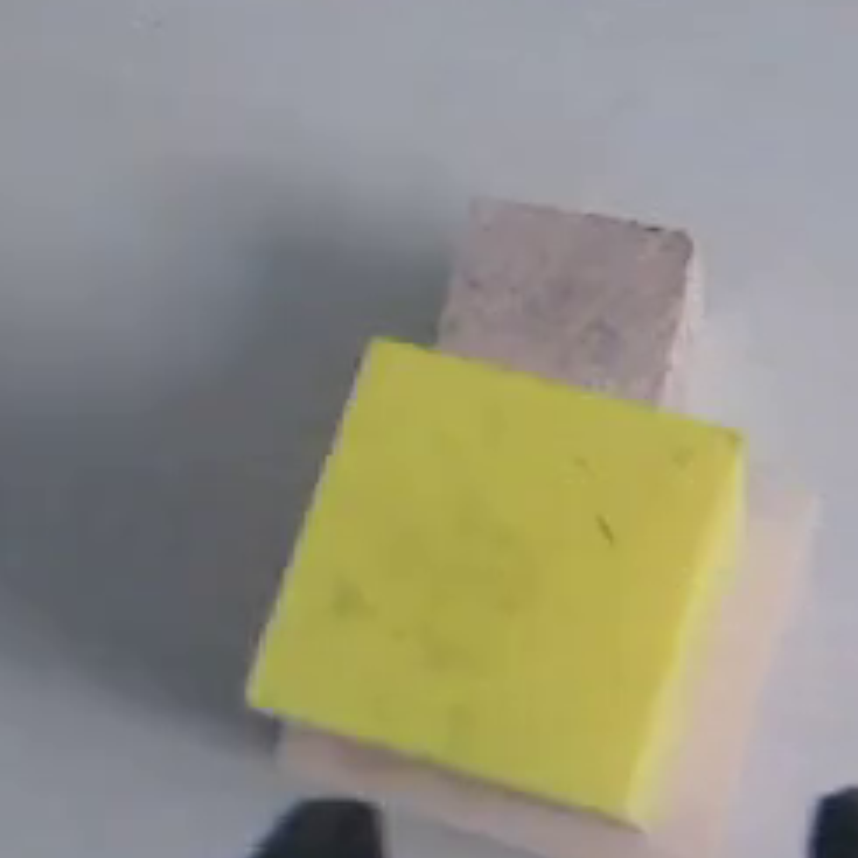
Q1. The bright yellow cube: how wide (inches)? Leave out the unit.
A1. 2.4

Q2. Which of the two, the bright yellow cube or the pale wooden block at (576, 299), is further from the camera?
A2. pale wooden block

